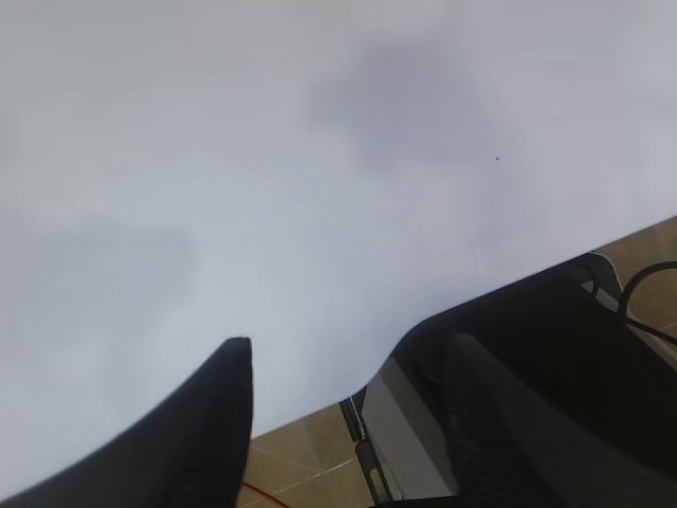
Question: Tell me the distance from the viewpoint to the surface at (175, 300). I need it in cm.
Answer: approximately 28.8 cm

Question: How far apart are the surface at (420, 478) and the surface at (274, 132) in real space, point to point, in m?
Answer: approximately 0.576 m

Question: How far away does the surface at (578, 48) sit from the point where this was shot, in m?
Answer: approximately 0.299 m

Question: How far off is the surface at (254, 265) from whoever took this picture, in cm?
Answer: approximately 29.0 cm

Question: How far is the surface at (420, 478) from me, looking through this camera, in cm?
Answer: approximately 69.8 cm

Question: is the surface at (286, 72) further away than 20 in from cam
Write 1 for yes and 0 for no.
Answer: 0

